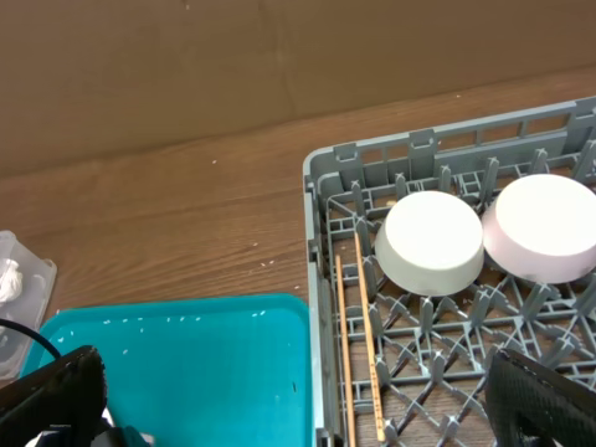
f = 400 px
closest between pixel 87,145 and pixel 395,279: pixel 395,279
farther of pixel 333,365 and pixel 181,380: pixel 181,380
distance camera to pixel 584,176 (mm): 489
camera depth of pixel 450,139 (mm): 529
